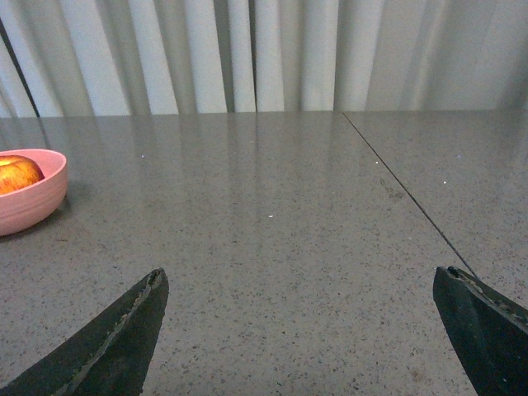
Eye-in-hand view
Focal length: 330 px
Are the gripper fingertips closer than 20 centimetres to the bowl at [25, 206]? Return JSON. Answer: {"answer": false}
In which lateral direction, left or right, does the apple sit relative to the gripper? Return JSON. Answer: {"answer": "left"}
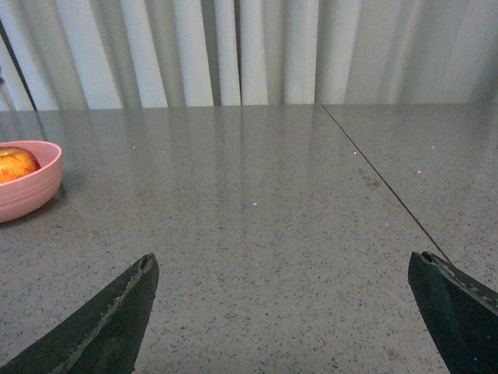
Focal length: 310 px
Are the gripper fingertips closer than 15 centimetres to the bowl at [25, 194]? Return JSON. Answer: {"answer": false}
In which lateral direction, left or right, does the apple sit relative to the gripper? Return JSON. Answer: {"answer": "left"}
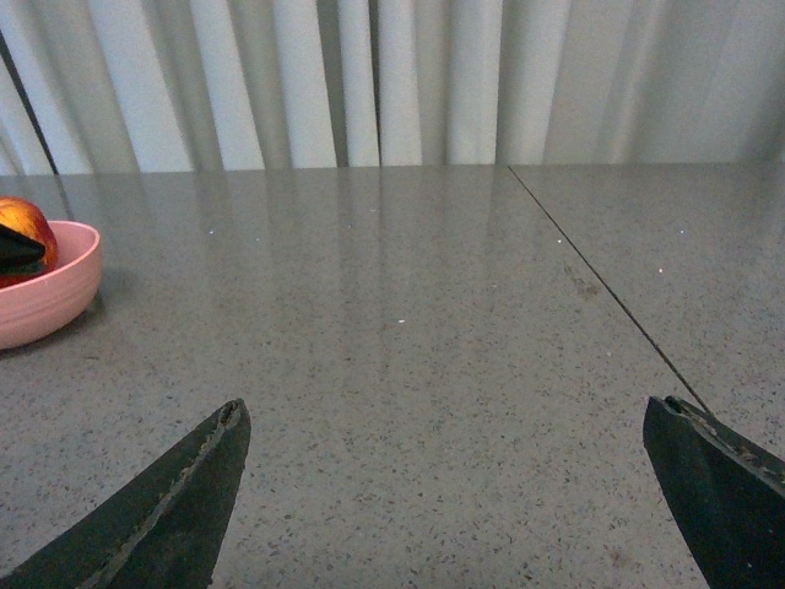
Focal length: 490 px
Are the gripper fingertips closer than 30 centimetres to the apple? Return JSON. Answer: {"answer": false}
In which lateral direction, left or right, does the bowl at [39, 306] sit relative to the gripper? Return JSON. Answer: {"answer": "left"}
